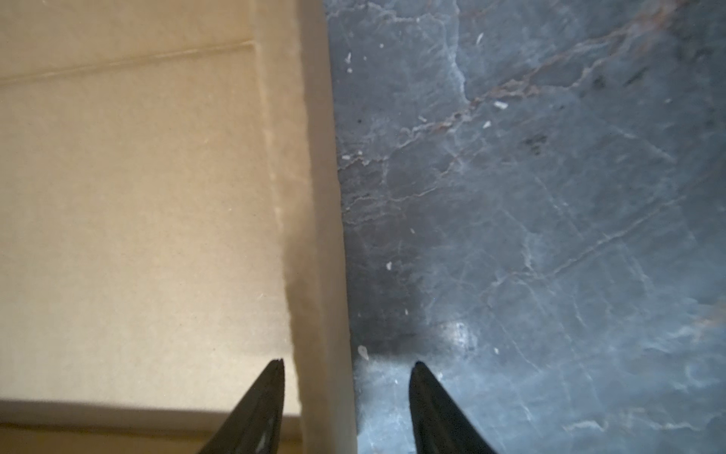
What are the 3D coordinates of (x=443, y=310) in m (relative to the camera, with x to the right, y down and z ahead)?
(0.039, 0.032, 0.104)

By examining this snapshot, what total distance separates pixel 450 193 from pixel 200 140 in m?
0.099

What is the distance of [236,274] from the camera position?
0.109 metres

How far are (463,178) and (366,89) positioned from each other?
4.7 cm

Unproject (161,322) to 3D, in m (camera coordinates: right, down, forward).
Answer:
(-0.084, 0.040, 0.116)

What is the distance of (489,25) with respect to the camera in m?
0.086

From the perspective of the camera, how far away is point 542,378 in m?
0.104

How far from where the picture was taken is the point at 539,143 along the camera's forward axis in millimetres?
90

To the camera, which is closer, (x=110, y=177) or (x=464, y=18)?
(x=464, y=18)

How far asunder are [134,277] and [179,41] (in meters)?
0.094

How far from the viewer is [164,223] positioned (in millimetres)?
108

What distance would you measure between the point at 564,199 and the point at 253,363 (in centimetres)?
13.9

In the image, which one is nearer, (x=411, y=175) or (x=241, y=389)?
(x=411, y=175)

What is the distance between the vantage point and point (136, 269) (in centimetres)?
11.3

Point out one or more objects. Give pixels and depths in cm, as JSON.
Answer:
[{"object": "box floor", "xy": [138, 196], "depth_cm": 10.8}]

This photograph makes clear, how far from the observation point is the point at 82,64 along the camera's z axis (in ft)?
0.328

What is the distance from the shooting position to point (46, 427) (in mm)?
132
